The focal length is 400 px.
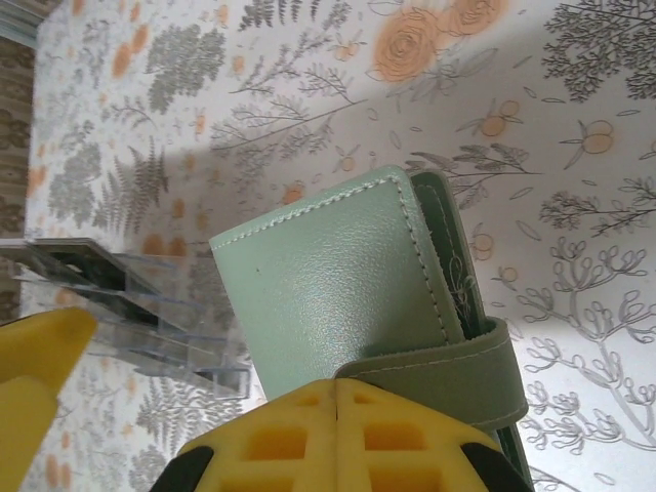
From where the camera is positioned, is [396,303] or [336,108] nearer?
[396,303]

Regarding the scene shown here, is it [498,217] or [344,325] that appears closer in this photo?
[344,325]

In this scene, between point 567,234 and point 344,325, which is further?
point 567,234

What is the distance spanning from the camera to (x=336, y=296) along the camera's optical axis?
0.334 feet

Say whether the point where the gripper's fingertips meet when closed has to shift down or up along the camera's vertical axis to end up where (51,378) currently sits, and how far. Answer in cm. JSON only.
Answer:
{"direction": "down", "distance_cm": 3.1}

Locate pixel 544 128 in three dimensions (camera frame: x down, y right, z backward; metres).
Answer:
(-0.056, 0.102, -0.190)

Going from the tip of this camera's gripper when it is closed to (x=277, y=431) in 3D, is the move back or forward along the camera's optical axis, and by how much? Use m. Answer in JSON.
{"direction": "back", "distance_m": 0.022}

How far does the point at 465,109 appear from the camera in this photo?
0.701ft

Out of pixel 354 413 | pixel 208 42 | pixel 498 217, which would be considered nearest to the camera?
pixel 354 413

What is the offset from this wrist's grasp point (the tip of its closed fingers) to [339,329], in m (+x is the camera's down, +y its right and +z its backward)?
(-0.014, 0.001, -0.010)

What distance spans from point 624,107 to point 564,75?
3.1cm

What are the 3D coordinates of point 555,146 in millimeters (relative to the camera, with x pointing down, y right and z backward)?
(-47, 106, -187)

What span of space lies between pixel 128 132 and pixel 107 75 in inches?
4.05

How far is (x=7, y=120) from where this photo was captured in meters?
0.65

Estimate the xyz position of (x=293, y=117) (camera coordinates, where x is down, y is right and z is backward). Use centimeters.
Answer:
(-9.2, -2.7, -28.7)

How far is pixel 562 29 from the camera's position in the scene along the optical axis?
18.9 centimetres

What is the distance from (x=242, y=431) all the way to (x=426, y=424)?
0.105 ft

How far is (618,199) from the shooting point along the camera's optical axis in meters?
0.17

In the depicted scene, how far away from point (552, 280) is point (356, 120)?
147 mm

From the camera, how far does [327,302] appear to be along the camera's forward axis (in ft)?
0.34

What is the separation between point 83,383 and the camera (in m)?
0.45

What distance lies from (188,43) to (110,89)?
152 mm

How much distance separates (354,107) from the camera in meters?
0.26

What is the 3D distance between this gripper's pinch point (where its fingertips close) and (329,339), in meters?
0.02

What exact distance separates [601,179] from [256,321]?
0.529ft

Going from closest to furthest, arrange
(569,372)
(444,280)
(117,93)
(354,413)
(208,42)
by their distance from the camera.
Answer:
(354,413) → (444,280) → (569,372) → (208,42) → (117,93)

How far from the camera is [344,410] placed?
7.4 cm
